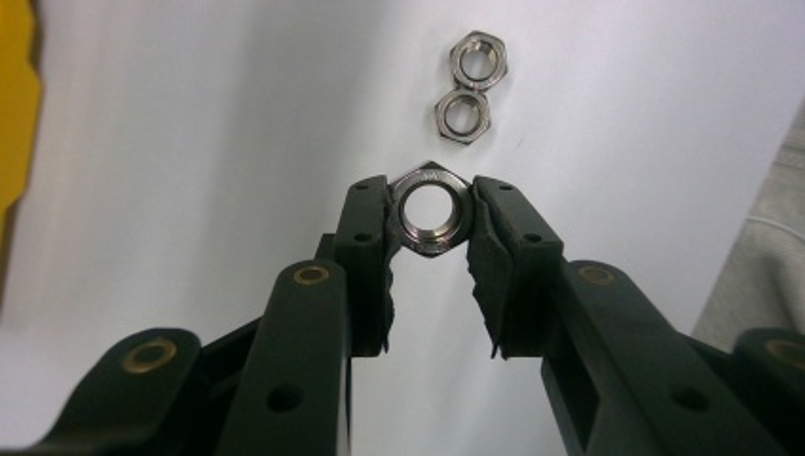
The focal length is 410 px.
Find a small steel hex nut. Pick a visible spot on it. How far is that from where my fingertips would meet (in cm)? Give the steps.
Where the fingertips would meet: at (439, 235), depth ≈ 11.2 cm
Small steel hex nut: at (462, 95), depth ≈ 16.5 cm
Ahead = object depth - fingertip depth = 16.5 - 11.2 = 5.3 cm
Right of the fingertips ≈ 1.4 cm
Down from the fingertips ≈ -5.5 cm
Distance = √(ahead² + right² + down²) = √(5.3² + 1.4² + (-5.5)²) = 7.8 cm
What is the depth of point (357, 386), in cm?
19.7
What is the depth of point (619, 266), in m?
0.184
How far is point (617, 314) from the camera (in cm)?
6.6
